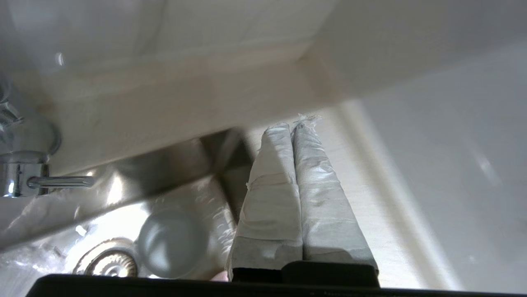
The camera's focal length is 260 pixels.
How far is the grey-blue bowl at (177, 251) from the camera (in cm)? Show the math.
Physical size ≈ 13.2 cm
Edges: (161, 210), (186, 274)
Size in pixels = √((186 − 161)² + (274 − 210)²) = 69 px
Depth = focal length × physical size / size in pixels = 260 × 13.2 / 69 = 49.7 cm
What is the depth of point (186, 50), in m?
0.335
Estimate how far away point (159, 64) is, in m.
0.331
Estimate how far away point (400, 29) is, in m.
0.363
